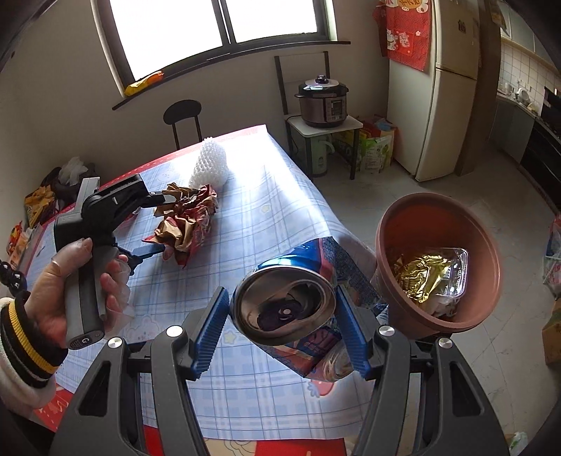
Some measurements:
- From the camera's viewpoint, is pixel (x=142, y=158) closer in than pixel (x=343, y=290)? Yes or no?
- no
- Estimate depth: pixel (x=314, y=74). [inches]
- 44.8 in
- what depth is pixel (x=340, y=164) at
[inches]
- 60.3 in
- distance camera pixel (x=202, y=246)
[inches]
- 12.2 in
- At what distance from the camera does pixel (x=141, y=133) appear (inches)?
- 42.3 in
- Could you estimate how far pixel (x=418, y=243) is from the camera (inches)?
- 15.3 in
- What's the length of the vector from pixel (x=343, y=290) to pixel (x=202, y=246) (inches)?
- 10.1 in
